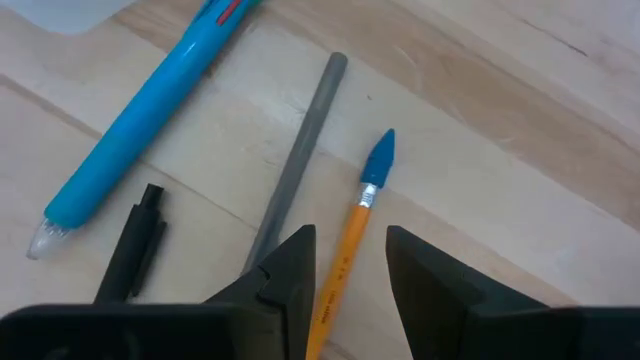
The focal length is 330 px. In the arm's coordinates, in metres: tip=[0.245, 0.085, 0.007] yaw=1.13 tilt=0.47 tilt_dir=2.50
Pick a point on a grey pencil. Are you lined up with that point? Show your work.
Grey pencil: pixel (298, 165)
Going straight down, the gripper lands at: (340, 232)
Gap right in the image ≈ -0.018 m
Gap up in the image ≈ 0.028 m
Image right, in the arm's axes = (cos(yaw), sin(yaw)) = (cos(1.13), sin(1.13)) = (0.427, 0.904)
Image up, in the arm's axes = (-sin(yaw), cos(yaw)) = (-0.904, 0.427)
Move = gap right · image right + gap up · image up = -0.018 · (0.427, 0.904) + 0.028 · (-0.904, 0.427) = (-0.033, -0.004) m
Target = tip + move = (0.245, 0.085) + (-0.033, -0.004) = (0.212, 0.081) m
Distance to move = √((-0.033)² + (-0.004)²) = 0.033 m
Lined up (within 0.02 m)? 0.033 ≥ 0.02, so no
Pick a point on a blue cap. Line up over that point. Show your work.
Blue cap: pixel (379, 160)
Going straight down, the gripper lands at: (340, 232)
Gap right in the image ≈ 0.017 m
Gap up in the image ≈ 0.030 m
Image right, in the arm's axes = (cos(yaw), sin(yaw)) = (cos(1.13), sin(1.13)) = (0.427, 0.904)
Image up, in the arm's axes = (-sin(yaw), cos(yaw)) = (-0.904, 0.427)
Move = gap right · image right + gap up · image up = 0.017 · (0.427, 0.904) + 0.030 · (-0.904, 0.427) = (-0.020, 0.028) m
Target = tip + move = (0.245, 0.085) + (-0.020, 0.028) = (0.225, 0.113) m
Distance to move = √((-0.020)² + 0.028²) = 0.034 m
Lined up already (within 0.02 m)? 0.034 ≥ 0.02, so no
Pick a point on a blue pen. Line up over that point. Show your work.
Blue pen: pixel (151, 111)
Going straight down, the gripper lands at: (340, 232)
Gap right in the image ≈ -0.075 m
Gap up in the image ≈ 0.046 m
Image right, in the arm's axes = (cos(yaw), sin(yaw)) = (cos(1.13), sin(1.13)) = (0.427, 0.904)
Image up, in the arm's axes = (-sin(yaw), cos(yaw)) = (-0.904, 0.427)
Move = gap right · image right + gap up · image up = -0.075 · (0.427, 0.904) + 0.046 · (-0.904, 0.427) = (-0.074, -0.048) m
Target = tip + move = (0.245, 0.085) + (-0.074, -0.048) = (0.171, 0.037) m
Distance to move = √((-0.074)² + (-0.048)²) = 0.088 m
Lined up already (within 0.02 m)? 0.088 ≥ 0.02, so no
